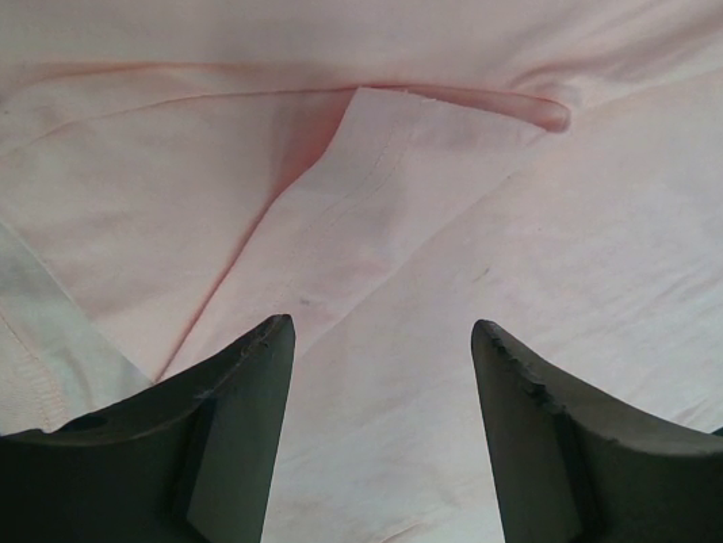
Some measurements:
point x=516, y=0 depth from viewpoint: 0.194 m
point x=113, y=410 depth (from camera): 0.083 m
point x=703, y=266 vs point x=624, y=447 nearer camera: Point x=624, y=447
real distance point x=282, y=289 to point x=624, y=447: 0.174 m
point x=87, y=92 z distance from camera: 0.173 m
